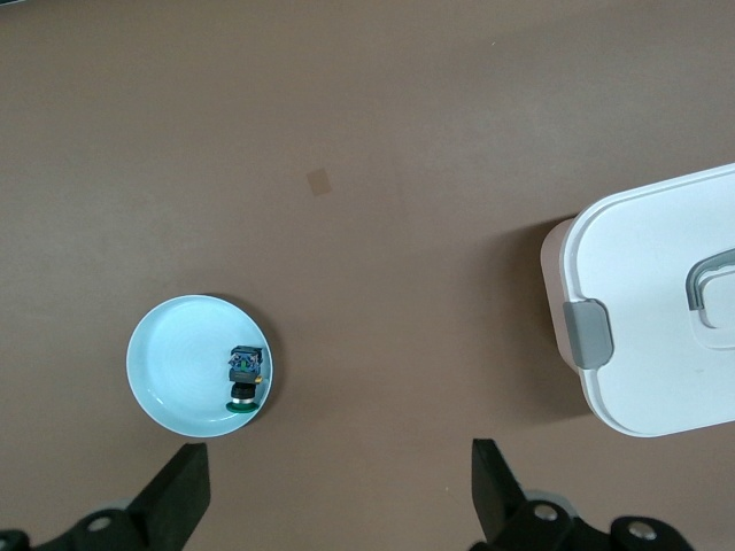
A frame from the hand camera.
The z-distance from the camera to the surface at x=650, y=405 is 41.4 cm.
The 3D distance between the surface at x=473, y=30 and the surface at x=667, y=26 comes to 22.8 cm.
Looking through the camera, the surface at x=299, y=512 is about 59.6 cm away.
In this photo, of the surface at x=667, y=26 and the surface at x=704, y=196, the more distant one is the surface at x=667, y=26.
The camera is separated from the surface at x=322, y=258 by 55.8 cm.
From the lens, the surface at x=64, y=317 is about 57.2 cm away.
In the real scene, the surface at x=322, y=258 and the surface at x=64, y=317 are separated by 34.4 cm, point to point.
